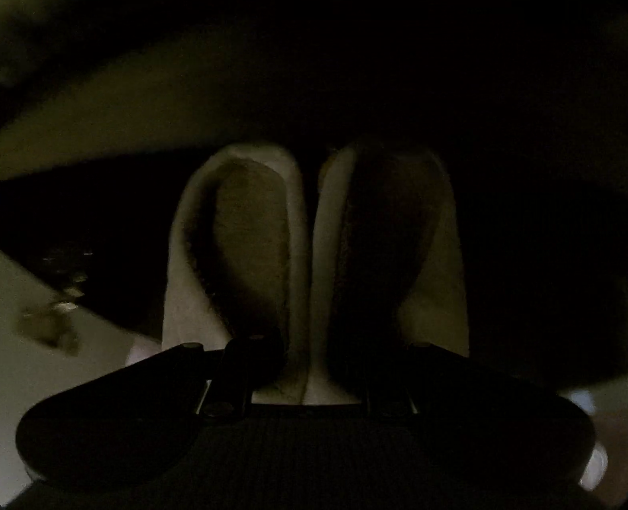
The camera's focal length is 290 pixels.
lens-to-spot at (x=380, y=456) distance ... 4.6 centimeters
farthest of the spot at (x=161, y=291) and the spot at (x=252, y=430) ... The spot at (x=161, y=291)
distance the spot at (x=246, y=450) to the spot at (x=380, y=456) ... 2.5 centimeters
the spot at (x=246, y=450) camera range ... 4.7 centimeters
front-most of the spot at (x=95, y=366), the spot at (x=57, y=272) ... The spot at (x=57, y=272)
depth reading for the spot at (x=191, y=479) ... 3.7 centimeters
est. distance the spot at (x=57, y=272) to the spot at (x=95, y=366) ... 11.0 centimeters
